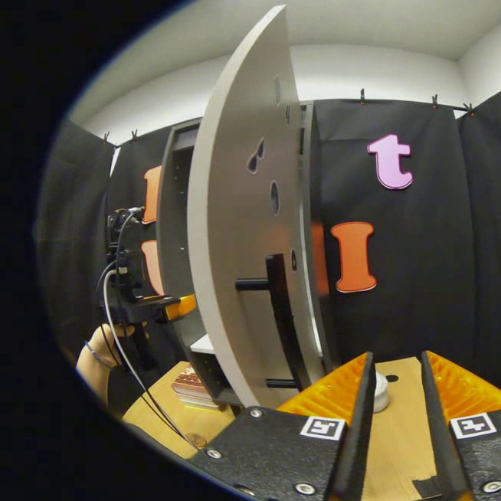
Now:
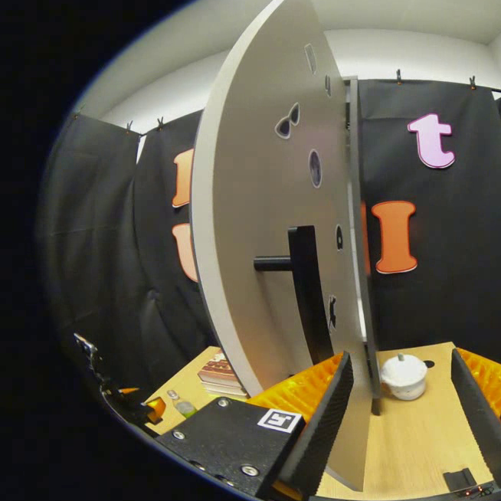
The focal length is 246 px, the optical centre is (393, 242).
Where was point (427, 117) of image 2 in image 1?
[387, 138]
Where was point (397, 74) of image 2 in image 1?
[360, 94]
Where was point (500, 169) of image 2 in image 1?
[458, 188]
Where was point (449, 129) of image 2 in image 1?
[408, 150]
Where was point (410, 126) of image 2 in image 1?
[370, 147]
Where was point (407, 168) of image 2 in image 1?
[365, 189]
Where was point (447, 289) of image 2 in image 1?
[407, 306]
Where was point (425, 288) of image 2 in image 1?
[384, 306]
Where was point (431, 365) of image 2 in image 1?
[394, 380]
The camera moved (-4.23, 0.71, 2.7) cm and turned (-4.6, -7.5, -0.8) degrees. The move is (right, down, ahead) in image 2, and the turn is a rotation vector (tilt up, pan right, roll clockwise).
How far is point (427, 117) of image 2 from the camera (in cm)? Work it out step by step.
Same point in image 1: (387, 138)
Lens distortion: too large to triangulate
Depth by eye ≈ 106.2 cm
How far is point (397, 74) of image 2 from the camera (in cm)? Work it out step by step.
Same point in image 1: (360, 94)
Lens distortion: too large to triangulate
Depth by eye ≈ 108.9 cm
